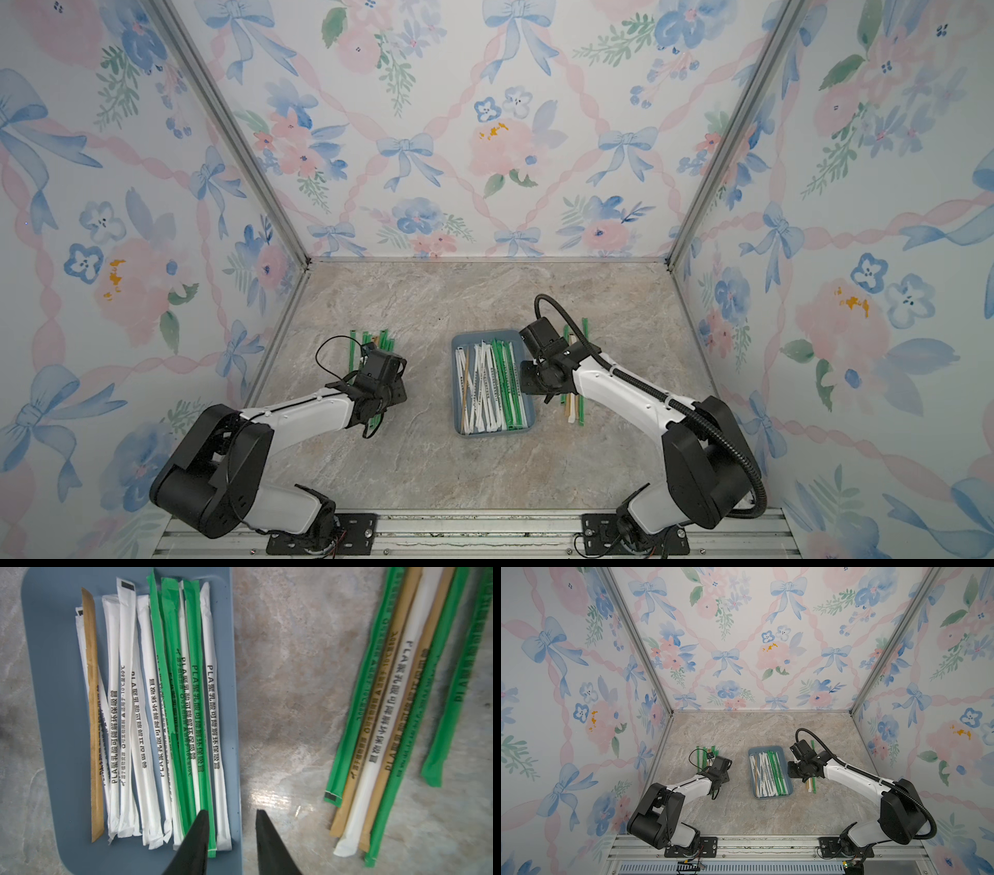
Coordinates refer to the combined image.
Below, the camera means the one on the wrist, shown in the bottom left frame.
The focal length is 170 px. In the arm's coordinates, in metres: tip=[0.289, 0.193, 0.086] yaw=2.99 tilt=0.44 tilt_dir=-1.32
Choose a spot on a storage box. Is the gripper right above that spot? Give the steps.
Storage box: pixel (53, 647)
Where the gripper would land: (253, 773)
Error right in the picture ≈ -0.191 m
Error up in the picture ≈ 0.110 m
Picture right, in the arm's axes = (cos(yaw), sin(yaw)) = (cos(2.99), sin(2.99)) = (-0.989, 0.151)
Picture up, in the arm's axes = (-sin(yaw), cos(yaw)) = (-0.151, -0.989)
Move = error right · picture right + error up · picture up = -0.191 · (-0.989, 0.151) + 0.110 · (-0.151, -0.989) = (0.172, -0.138) m
Target = tip + move = (0.289, 0.193) + (0.172, -0.138) = (0.461, 0.055) m
Length of the move = √(0.172² + (-0.138)²) = 0.221 m
Lined up (within 0.02 m)? 0.221 ≥ 0.02, so no
